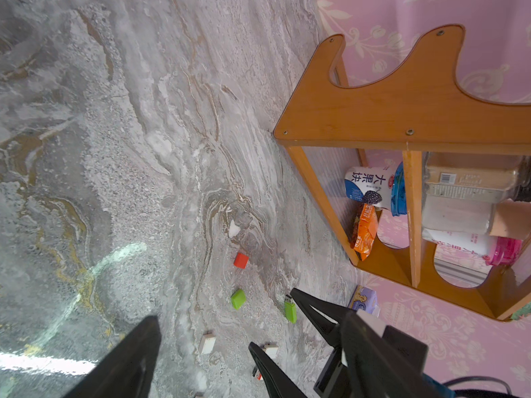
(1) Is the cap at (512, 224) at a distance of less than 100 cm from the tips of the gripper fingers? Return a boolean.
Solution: True
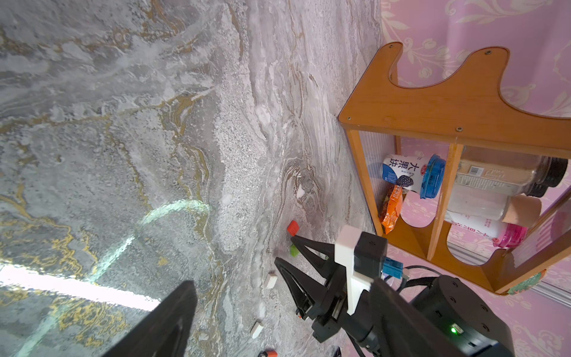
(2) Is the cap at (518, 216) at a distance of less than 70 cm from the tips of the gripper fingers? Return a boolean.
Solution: True
